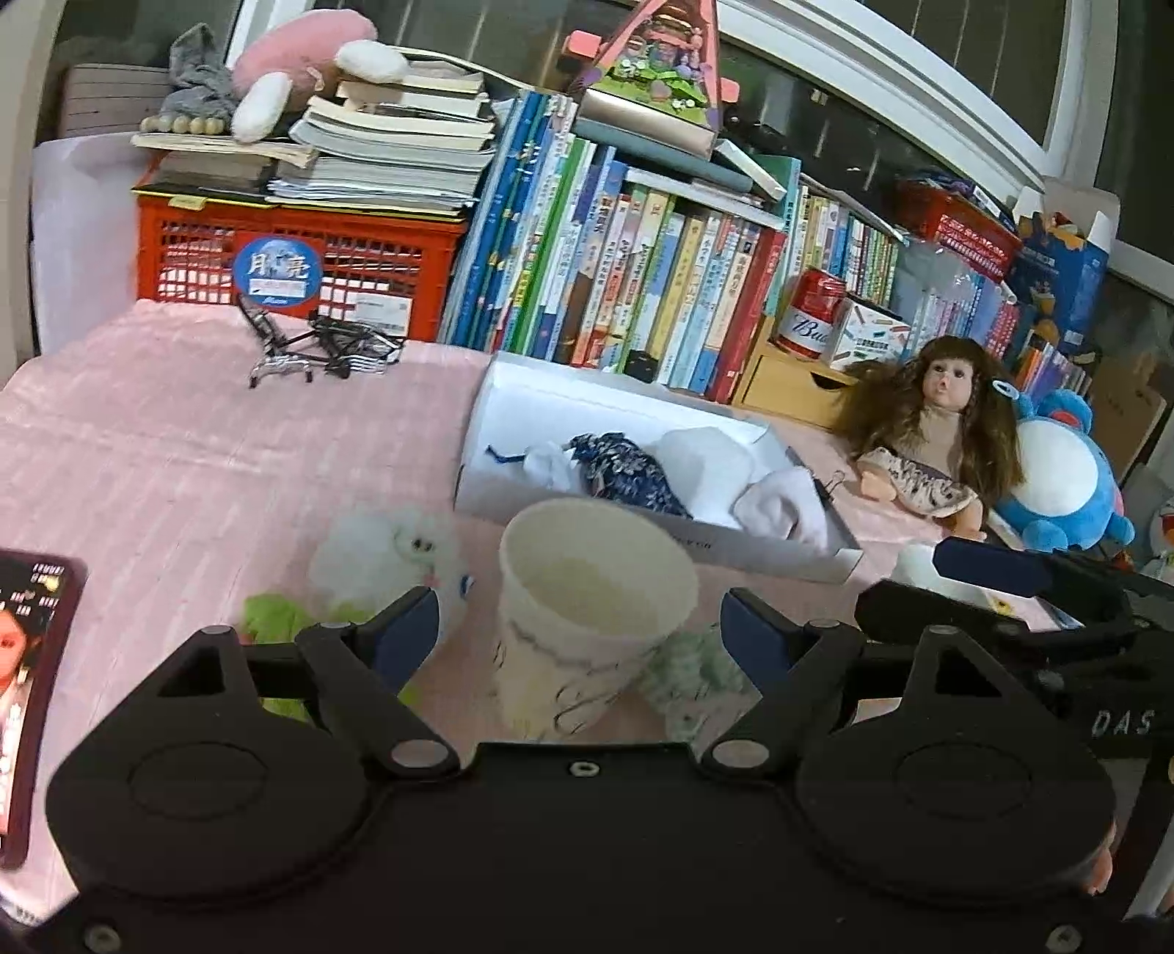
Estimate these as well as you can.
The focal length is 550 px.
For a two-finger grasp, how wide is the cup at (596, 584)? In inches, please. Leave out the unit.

2.6

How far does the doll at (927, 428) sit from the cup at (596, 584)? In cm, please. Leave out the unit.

54.0

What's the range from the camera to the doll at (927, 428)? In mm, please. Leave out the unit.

562

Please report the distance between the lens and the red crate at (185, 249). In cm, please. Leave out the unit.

44.6

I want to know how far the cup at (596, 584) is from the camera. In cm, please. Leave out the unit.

21.6

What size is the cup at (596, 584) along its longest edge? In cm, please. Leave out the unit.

9.2

